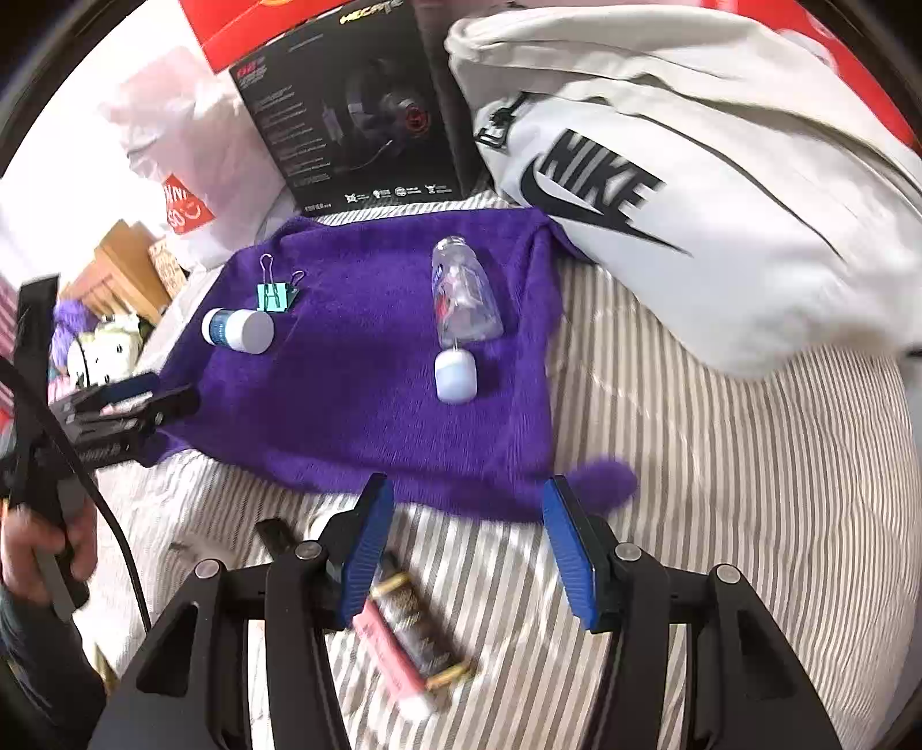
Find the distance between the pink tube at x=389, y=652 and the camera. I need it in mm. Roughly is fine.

In camera coordinates, the pink tube at x=389, y=652 has a depth of 136 millimeters.

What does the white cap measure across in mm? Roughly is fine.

For the white cap, the width is 23 millimeters.

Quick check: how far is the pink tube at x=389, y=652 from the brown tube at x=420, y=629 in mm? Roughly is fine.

The distance of the pink tube at x=389, y=652 from the brown tube at x=420, y=629 is about 21 millimeters.

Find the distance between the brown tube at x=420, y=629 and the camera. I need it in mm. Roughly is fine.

The brown tube at x=420, y=629 appears at a camera distance of 142 millimeters.

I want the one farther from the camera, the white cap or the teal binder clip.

Comparing the teal binder clip and the white cap, the more distant object is the teal binder clip.

